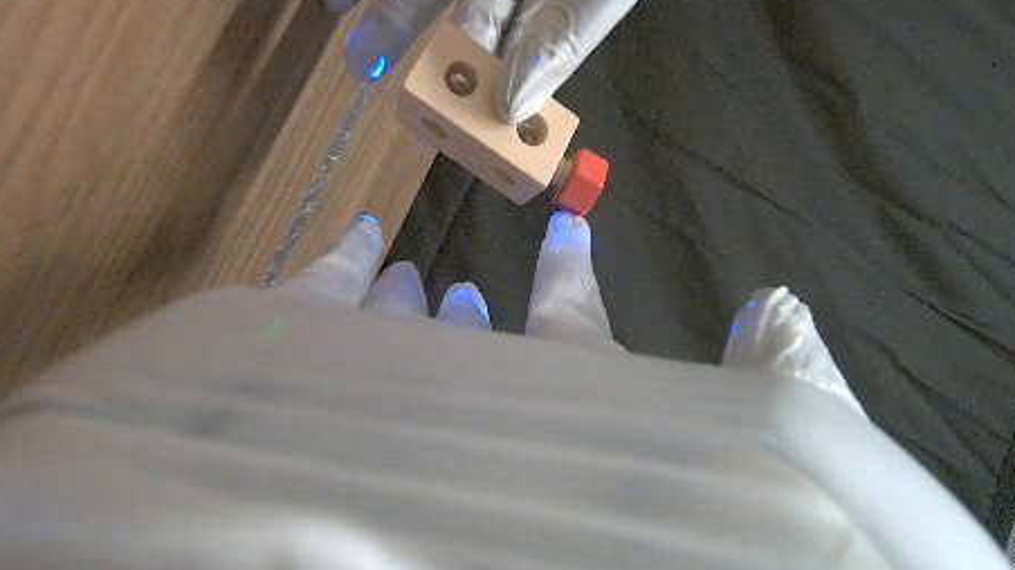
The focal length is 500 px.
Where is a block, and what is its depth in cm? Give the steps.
Position in the image: (490, 115)
Endpoints: (410, 61), (555, 171)
Apparent size = √((555 - 410)² + (171 - 61)²) = 182 px
True size ≈ 6.2 cm
Distance = focal length × true size / apparent size = 500 × 6.2 / 182 = 17.0 cm
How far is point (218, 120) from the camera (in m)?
0.213
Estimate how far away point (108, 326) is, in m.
0.205
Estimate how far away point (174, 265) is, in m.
0.227
